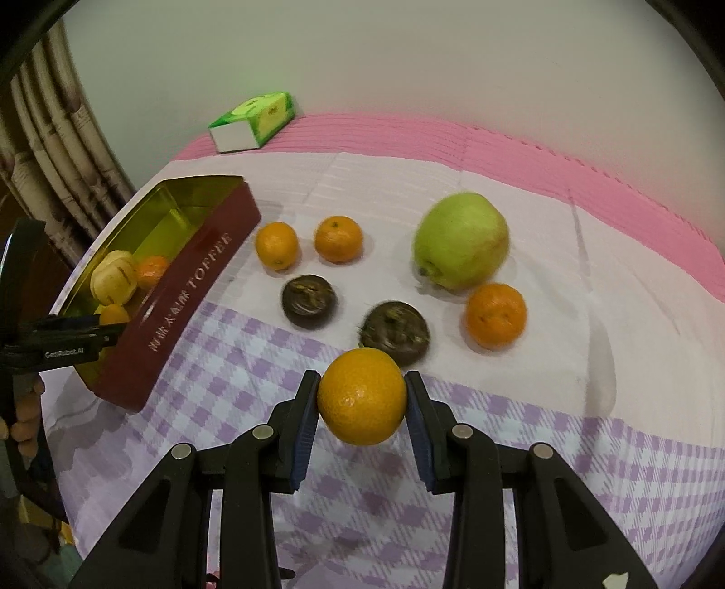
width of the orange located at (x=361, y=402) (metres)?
0.035
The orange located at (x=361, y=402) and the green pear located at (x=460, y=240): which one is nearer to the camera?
orange
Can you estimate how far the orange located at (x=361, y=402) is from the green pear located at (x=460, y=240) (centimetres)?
11.3
